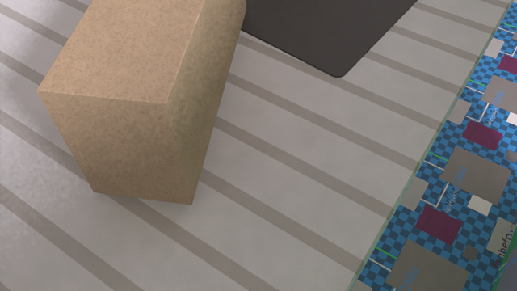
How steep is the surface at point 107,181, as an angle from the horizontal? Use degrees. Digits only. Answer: 90
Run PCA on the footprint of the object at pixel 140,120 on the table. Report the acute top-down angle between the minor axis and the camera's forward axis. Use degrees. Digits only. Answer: 81
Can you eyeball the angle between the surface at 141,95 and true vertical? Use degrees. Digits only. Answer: 89
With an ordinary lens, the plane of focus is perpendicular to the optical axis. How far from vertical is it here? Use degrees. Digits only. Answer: 52
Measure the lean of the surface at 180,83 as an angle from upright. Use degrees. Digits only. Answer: 0
